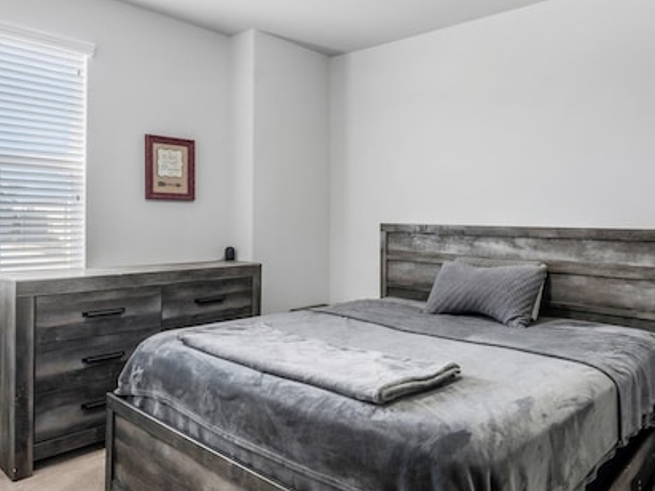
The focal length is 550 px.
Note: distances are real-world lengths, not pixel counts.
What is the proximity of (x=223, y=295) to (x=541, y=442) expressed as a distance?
252cm

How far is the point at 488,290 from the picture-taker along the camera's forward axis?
2.91 metres

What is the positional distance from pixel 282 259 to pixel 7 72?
79.6 inches

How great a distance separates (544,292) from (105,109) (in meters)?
2.88

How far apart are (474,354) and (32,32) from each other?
294 centimetres

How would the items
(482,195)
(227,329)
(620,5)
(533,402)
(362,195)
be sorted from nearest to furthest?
1. (533,402)
2. (227,329)
3. (620,5)
4. (482,195)
5. (362,195)

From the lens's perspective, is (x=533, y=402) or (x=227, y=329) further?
(x=227, y=329)

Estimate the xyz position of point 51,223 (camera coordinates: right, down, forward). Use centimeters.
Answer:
(-159, -12, 334)

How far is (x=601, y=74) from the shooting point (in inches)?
119

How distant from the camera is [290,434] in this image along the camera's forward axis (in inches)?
63.5

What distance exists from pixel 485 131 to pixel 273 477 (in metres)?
2.67

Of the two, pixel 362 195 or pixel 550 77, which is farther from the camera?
pixel 362 195

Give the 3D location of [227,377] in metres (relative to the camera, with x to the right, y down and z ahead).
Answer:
(-0.34, 0.46, 1.90)

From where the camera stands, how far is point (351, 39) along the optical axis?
4072mm

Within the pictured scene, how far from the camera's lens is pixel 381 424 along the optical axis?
4.66ft

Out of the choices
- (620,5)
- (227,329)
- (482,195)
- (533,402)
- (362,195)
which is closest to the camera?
(533,402)

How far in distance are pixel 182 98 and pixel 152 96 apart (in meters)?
0.23

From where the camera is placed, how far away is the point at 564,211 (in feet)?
10.3

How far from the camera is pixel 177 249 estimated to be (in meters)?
3.90

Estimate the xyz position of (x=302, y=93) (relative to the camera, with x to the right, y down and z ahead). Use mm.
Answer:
(-186, -1176, 4304)

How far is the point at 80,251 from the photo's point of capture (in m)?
3.46

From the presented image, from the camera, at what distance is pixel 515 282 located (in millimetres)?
2875

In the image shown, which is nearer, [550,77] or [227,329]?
[227,329]
